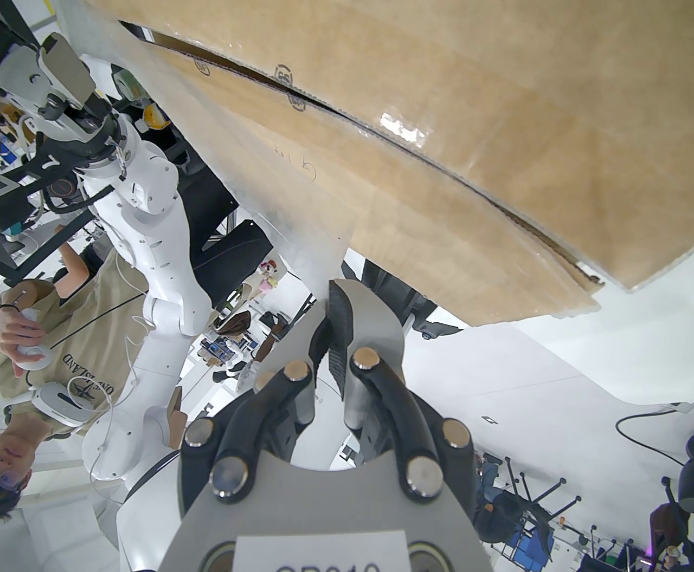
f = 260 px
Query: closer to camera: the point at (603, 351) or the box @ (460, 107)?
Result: box @ (460, 107)
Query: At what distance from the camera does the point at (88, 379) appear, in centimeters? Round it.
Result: 70
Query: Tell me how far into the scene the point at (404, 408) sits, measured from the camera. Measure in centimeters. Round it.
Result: 7
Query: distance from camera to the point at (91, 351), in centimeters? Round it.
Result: 72
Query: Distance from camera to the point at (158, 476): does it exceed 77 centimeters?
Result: No
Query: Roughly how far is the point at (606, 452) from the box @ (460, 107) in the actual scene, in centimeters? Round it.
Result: 278
